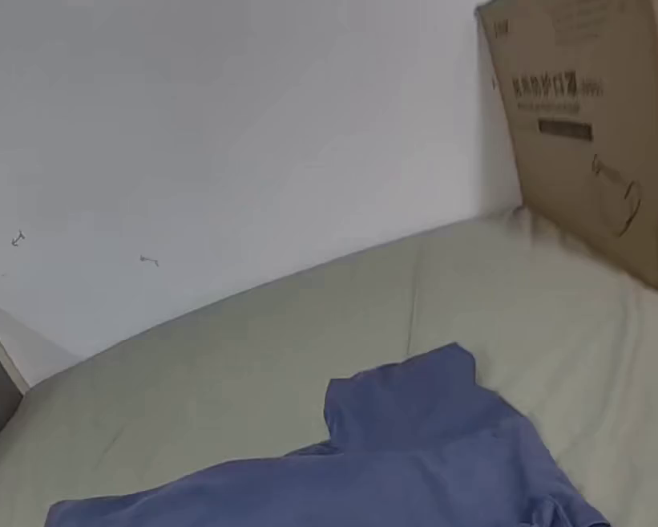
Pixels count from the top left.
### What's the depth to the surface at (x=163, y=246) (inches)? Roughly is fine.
Somewhere near 44 in.

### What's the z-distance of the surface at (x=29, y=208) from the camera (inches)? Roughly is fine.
Depth: 42 in.

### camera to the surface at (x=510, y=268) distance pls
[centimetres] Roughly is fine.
It's 74 cm away.

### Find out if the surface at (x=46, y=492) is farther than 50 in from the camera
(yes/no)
No.

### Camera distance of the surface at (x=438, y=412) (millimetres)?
Its depth is about 431 mm.

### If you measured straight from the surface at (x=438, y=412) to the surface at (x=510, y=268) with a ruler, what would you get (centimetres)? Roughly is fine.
It's about 40 cm.

